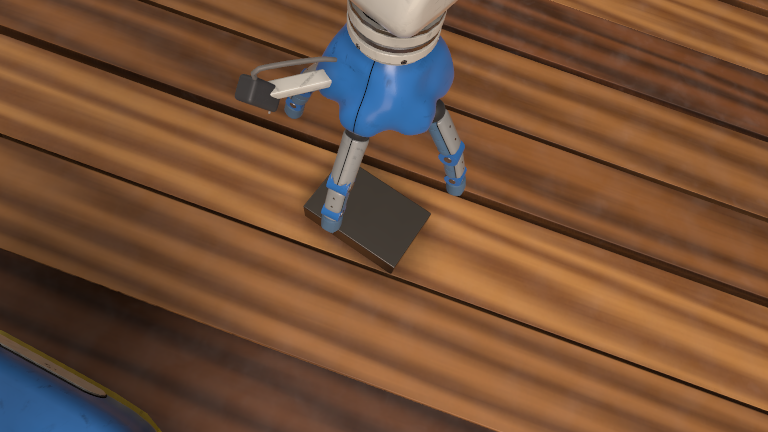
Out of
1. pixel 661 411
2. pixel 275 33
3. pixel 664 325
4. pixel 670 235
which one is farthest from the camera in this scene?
pixel 275 33

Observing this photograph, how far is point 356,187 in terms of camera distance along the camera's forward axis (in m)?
0.585

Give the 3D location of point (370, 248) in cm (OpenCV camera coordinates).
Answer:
(-1.7, 4.0, 55.8)

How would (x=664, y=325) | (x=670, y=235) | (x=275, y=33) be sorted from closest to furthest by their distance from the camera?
(x=664, y=325) → (x=670, y=235) → (x=275, y=33)

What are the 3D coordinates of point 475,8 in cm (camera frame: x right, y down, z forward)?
(15.4, -34.8, 75.4)

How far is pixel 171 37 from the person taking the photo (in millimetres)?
672

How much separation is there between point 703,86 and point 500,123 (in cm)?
36.6

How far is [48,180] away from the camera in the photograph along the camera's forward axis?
1.893ft

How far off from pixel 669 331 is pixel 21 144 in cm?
89.2

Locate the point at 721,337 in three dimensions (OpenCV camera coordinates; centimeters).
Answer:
(45.3, 16.3, 60.2)

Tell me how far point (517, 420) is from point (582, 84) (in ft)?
1.711

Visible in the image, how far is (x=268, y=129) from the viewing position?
641 millimetres

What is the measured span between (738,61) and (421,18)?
827mm

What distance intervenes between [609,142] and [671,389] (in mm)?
356

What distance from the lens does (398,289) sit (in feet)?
1.885

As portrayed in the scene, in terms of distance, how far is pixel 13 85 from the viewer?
24.54 inches

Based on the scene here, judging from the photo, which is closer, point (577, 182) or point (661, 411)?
point (661, 411)

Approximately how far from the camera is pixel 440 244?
607 millimetres

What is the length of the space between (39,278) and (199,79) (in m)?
0.346

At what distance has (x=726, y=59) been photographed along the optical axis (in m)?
0.779

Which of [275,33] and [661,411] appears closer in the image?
[661,411]

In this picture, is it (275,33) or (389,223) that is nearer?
(389,223)

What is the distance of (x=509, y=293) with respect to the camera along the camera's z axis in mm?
593
